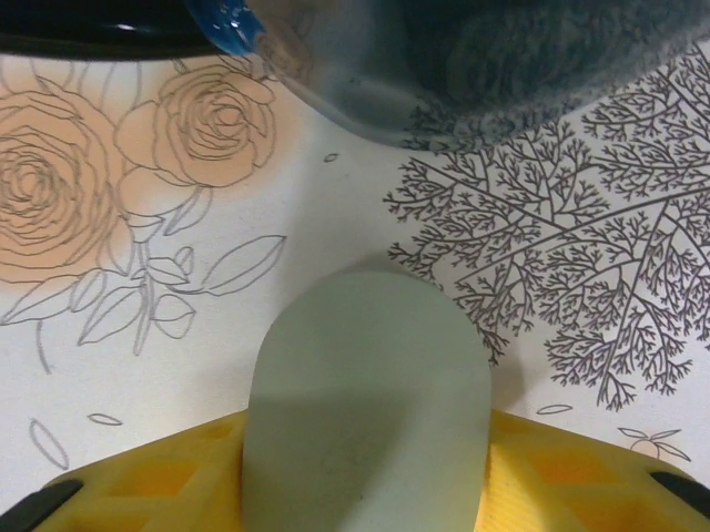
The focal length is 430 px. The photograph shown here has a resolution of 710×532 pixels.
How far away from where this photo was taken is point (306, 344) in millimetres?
71

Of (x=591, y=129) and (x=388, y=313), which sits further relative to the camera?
(x=591, y=129)

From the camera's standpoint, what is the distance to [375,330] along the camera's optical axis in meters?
0.070

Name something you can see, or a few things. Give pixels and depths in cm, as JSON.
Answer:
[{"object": "pale case", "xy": [366, 377], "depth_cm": 7.0}]

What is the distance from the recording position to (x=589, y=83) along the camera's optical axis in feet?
0.302

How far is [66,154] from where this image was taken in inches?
3.65

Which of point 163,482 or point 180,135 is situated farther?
point 180,135

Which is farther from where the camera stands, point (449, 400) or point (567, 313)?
point (567, 313)

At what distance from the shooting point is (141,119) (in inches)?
3.65

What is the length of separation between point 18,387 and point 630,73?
0.495 feet

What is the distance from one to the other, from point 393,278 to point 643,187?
0.064 metres

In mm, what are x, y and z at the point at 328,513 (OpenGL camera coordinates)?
(-5, -40, -69)

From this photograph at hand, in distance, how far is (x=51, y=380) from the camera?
94mm

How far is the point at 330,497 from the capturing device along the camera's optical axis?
69 mm

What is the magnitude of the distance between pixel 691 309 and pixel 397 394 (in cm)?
7.3

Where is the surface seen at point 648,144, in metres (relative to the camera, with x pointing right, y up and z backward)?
(0.064, 0.027, -0.094)

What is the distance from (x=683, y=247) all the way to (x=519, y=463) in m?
0.065

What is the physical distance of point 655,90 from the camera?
9.3 centimetres
